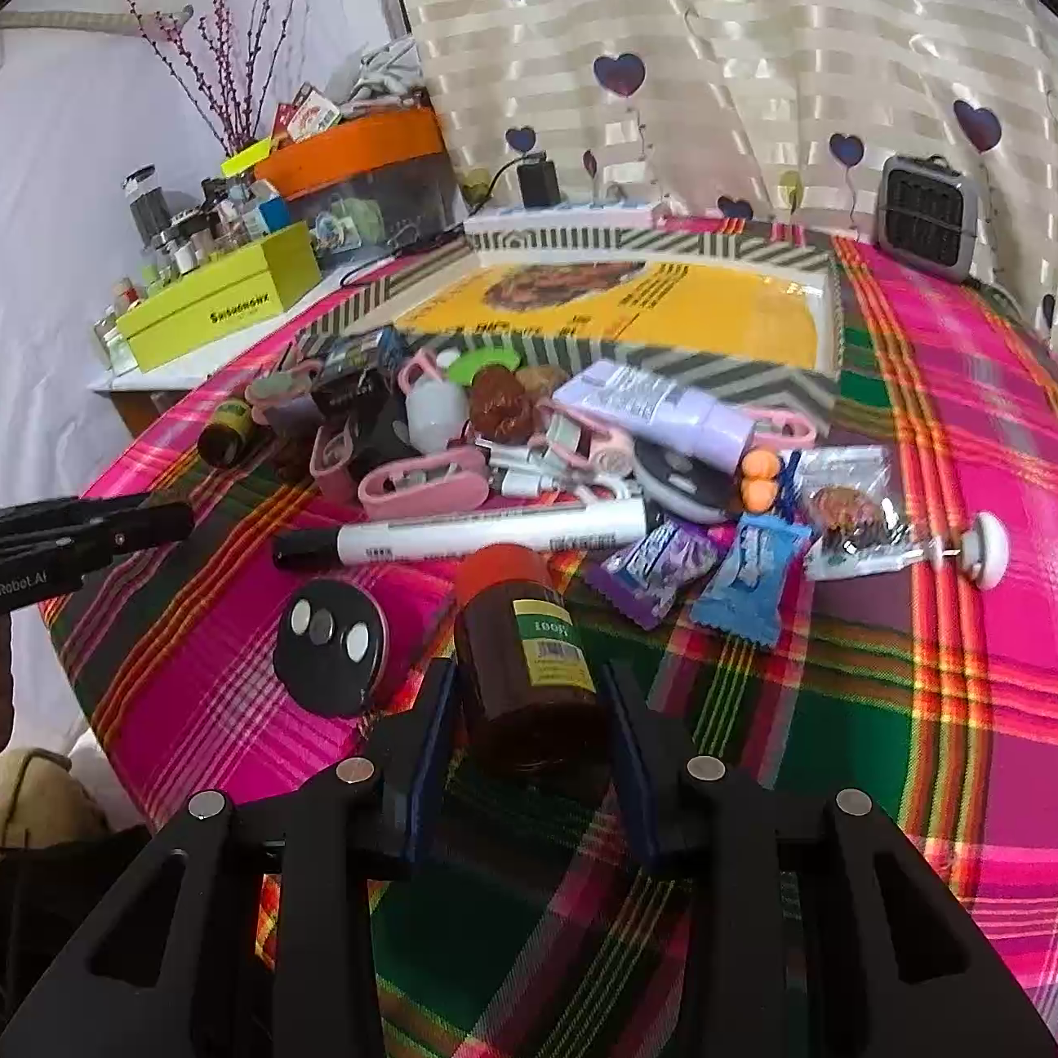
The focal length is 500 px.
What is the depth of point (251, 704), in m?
0.143
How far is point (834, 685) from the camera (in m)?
0.115
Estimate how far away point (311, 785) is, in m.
0.071
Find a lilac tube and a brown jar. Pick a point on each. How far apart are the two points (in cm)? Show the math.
Lilac tube: at (651, 406), depth ≈ 16.0 cm
Brown jar: at (534, 716), depth ≈ 9.5 cm
Difference in the image plane ≈ 9.0 cm
Depth difference = 16.0 − 9.5 = 6.5 cm
Straight-line distance = √(difference in the image plane² + depth difference²) = √(9.0² + 6.5²) = 11.1 cm
